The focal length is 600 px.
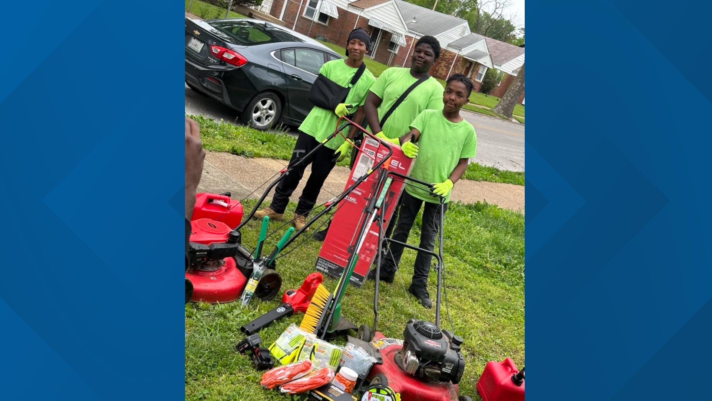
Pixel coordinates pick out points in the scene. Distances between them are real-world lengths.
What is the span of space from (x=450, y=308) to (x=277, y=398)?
2.68 metres

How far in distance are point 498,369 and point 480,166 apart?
9140mm

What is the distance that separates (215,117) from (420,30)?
33289 mm

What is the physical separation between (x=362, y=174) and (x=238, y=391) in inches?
95.3

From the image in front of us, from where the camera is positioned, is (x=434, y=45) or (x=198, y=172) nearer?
(x=198, y=172)

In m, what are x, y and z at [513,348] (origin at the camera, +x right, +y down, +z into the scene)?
(1.35, 1.27, 5.19)

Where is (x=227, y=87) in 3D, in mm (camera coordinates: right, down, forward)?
(-1815, -1594, 8562)

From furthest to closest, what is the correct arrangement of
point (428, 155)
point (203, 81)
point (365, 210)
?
point (203, 81) > point (428, 155) > point (365, 210)

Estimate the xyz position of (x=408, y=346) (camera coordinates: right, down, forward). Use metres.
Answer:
(0.32, 0.89, 3.67)

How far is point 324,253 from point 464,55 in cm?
4117

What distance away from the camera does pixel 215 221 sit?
454 centimetres

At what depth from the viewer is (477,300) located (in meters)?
6.00

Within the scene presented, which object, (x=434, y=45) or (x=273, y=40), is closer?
(x=434, y=45)

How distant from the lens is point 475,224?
333 inches

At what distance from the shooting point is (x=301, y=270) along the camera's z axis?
515cm

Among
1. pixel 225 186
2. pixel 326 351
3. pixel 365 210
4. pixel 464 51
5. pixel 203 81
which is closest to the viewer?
pixel 326 351

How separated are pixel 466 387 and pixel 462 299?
5.60 feet

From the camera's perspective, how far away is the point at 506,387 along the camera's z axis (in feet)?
12.9

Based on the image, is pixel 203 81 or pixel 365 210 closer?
pixel 365 210

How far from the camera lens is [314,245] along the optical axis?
5.87 m

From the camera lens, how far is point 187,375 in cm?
334

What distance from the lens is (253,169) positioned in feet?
24.3

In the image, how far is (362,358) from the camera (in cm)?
357
